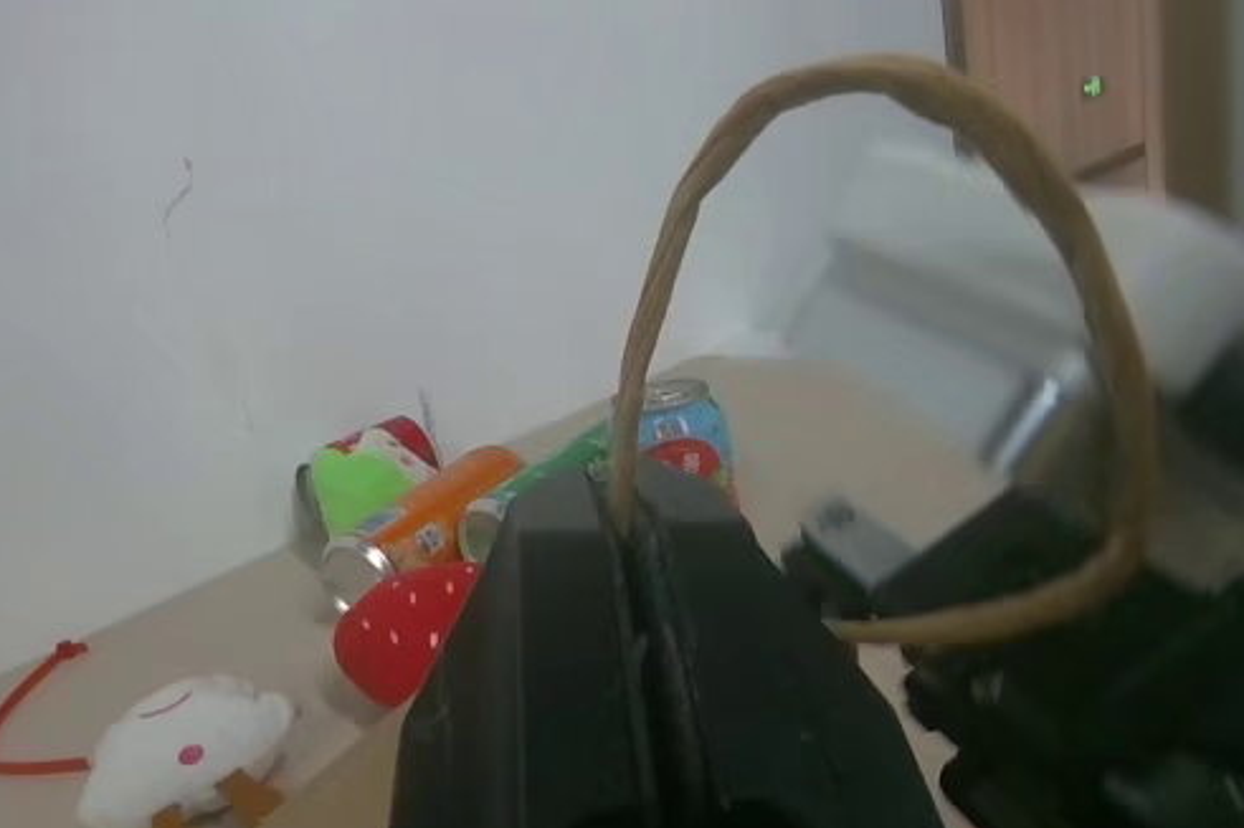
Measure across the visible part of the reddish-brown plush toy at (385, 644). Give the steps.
Real size ≈ 6.4 cm
Edge pixels: (361, 691), (425, 567)
Size in the image = sqrt((425 - 361)^2 + (691 - 567)^2) = 140 px
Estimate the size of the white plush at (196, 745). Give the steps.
Real size ≈ 9.0 cm
Edge pixels: (84, 788), (293, 709)
Size in the image = sqrt((293 - 84)^2 + (788 - 709)^2) = 223 px
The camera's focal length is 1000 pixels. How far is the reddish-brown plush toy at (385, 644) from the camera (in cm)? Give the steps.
Distance = focal length * real size / size in the image = 1000 * 6.4 / 140 = 45.7 cm
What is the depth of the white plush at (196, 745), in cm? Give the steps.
Distance = focal length * real size / size in the image = 1000 * 9.0 / 223 = 40.4 cm
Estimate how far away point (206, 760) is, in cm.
40.4
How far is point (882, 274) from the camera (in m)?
0.111
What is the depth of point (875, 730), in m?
0.063
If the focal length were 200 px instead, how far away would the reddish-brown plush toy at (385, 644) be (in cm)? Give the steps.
Distance = focal length * real size / size in the image = 200 * 6.4 / 140 = 9.1 cm
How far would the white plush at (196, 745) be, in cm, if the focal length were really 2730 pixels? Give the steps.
Distance = focal length * real size / size in the image = 2730 * 9.0 / 223 = 110.2 cm
